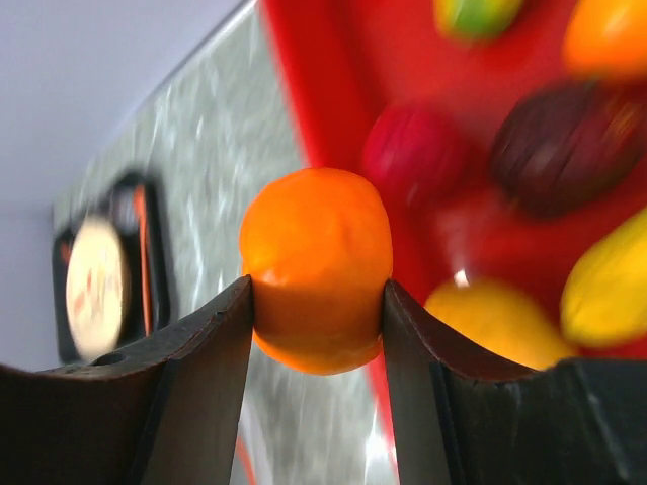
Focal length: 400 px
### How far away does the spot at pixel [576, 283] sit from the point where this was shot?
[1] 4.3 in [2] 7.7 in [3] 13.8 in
[2] 7.7 in

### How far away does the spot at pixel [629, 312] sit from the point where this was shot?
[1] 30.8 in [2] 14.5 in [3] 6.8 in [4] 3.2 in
[3] 6.8 in

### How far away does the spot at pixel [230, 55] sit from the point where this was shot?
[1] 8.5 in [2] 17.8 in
[2] 17.8 in

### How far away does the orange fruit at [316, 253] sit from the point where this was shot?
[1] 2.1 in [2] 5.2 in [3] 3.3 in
[2] 5.2 in

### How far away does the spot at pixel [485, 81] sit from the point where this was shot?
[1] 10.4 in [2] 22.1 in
[1] 10.4 in

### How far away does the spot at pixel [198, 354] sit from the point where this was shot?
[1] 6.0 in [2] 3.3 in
[2] 3.3 in

